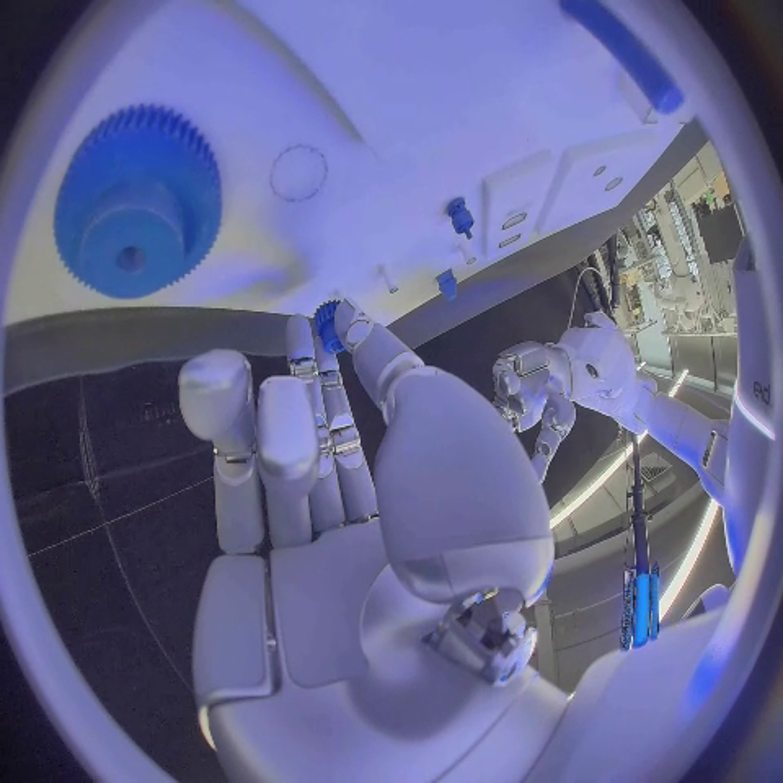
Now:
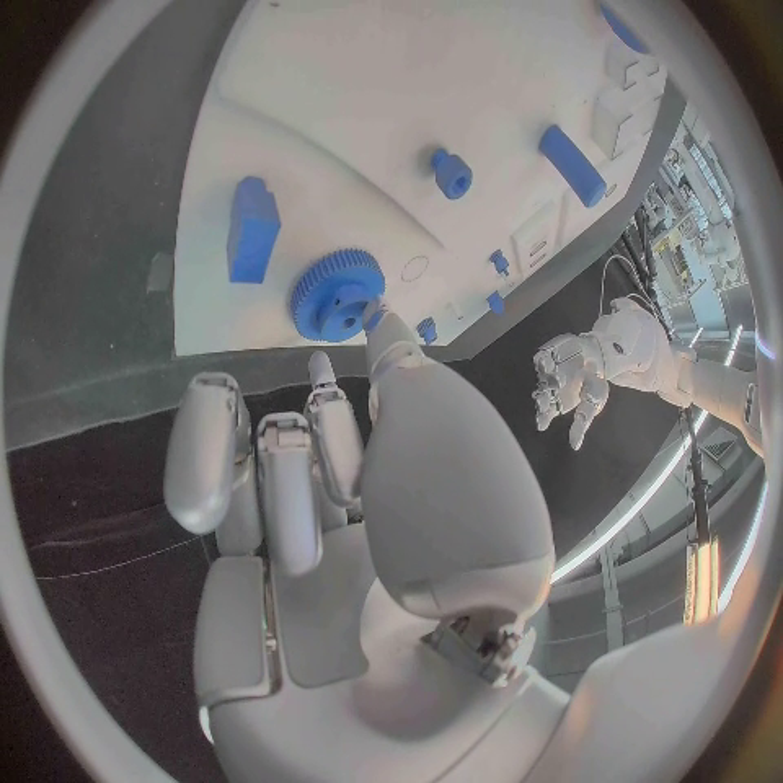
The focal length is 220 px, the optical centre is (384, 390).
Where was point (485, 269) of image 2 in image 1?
[438, 226]
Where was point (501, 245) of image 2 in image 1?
[467, 191]
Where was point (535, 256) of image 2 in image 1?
[508, 233]
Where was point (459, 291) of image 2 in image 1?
[395, 249]
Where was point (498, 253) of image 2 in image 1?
[460, 203]
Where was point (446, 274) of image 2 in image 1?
[370, 209]
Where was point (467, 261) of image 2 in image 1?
[408, 196]
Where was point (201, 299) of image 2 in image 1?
out of view
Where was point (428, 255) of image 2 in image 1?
[327, 149]
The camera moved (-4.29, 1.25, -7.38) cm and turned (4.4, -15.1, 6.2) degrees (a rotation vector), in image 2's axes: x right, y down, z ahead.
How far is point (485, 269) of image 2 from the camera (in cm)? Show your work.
In image 1: (438, 226)
Lens distortion: too large to triangulate
Estimated depth ≈ 20.6 cm
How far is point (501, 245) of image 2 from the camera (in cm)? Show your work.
In image 1: (467, 191)
Lens distortion: too large to triangulate
Estimated depth ≈ 17.5 cm
